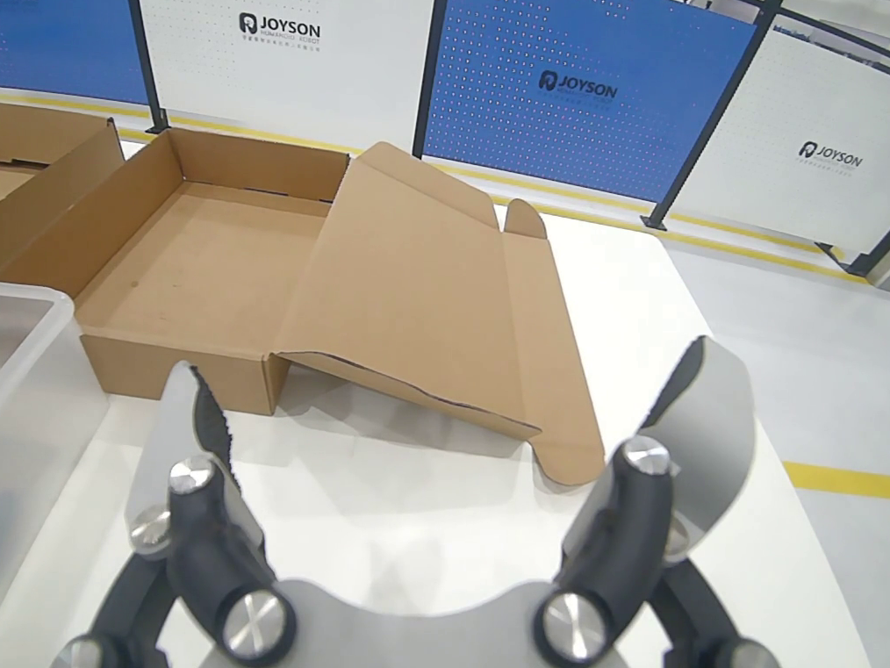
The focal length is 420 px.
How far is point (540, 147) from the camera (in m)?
2.30
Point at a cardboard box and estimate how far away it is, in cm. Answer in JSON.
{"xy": [215, 253], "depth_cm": 42.8}
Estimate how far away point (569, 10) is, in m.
1.83
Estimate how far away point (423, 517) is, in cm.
28.2
